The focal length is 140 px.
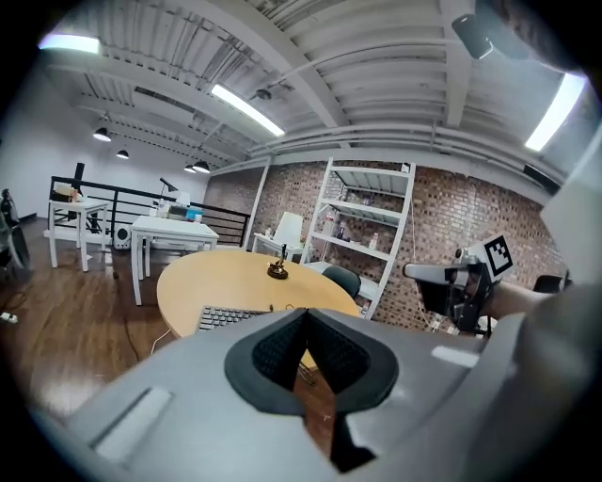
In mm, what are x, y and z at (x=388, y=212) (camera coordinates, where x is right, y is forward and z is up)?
(827, 1263, 274)

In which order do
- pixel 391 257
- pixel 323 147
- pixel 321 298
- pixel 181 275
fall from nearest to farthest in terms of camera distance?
pixel 181 275 → pixel 321 298 → pixel 391 257 → pixel 323 147

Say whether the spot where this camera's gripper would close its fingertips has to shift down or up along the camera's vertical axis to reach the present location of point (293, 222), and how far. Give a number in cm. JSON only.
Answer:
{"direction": "up", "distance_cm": 15.2}

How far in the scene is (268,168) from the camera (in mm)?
3277

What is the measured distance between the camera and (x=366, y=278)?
1897 mm

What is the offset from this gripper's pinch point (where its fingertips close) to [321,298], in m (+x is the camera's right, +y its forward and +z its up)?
(0.081, 0.610, -0.258)

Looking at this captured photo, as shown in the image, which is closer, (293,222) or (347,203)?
(293,222)

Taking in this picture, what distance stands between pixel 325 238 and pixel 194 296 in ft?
4.575

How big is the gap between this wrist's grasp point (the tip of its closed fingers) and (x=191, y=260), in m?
0.860

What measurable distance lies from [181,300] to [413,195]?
239.8 centimetres

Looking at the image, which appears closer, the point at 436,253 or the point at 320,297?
the point at 320,297

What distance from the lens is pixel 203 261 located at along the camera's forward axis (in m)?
0.725

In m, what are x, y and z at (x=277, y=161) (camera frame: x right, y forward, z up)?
(-0.648, 3.195, 1.932)

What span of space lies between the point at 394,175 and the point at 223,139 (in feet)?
14.360

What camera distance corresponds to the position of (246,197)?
12.616ft

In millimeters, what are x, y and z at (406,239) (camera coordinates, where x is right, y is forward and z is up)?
(1347, 1641, 9)

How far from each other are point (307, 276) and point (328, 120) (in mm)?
2102

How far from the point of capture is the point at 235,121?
220.1cm

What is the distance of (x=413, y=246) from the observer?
1.584 m

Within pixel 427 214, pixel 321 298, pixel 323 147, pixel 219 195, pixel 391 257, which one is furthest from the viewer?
pixel 219 195

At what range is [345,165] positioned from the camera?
2.242 meters

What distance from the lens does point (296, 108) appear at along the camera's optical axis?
1.912m

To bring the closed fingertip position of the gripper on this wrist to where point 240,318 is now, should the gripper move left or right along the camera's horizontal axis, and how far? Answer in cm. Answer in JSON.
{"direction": "left", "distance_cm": 19.7}

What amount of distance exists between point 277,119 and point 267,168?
3.962ft

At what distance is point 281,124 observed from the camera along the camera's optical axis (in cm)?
243.5

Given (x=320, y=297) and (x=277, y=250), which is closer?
(x=320, y=297)

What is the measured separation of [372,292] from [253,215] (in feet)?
9.973
